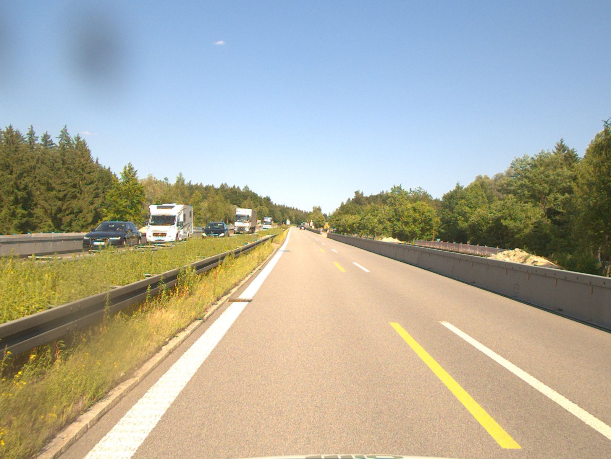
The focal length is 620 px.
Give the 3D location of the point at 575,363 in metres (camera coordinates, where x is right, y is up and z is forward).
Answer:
(3.14, -1.48, 7.10)

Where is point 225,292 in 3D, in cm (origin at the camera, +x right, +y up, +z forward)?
(-173, -131, 1351)

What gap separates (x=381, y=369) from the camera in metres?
6.77

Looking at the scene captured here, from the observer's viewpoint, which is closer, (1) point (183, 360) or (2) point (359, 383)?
(2) point (359, 383)

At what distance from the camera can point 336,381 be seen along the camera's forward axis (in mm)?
6184

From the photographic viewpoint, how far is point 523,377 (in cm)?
638

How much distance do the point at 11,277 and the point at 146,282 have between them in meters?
2.49

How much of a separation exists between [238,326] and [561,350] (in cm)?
476

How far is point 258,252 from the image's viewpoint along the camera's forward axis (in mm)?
27593

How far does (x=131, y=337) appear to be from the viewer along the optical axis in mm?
7011

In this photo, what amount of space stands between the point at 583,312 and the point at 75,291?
8.44 m

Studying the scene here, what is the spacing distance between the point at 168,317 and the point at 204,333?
0.56 meters

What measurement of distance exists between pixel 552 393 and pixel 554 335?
339 cm

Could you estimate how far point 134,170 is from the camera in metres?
73.7

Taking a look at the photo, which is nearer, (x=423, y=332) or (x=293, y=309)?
(x=423, y=332)

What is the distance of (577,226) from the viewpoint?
25.7 m

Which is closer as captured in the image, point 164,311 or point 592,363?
point 592,363

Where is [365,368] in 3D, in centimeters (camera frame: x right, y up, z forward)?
(67, -148, 687)

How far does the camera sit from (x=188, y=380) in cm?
625

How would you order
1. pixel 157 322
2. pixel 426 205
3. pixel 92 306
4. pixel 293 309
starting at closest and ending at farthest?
pixel 92 306
pixel 157 322
pixel 293 309
pixel 426 205

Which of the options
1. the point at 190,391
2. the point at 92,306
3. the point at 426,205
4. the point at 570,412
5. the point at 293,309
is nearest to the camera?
the point at 570,412

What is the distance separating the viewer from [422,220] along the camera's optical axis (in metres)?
67.4

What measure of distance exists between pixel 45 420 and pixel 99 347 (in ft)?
6.65
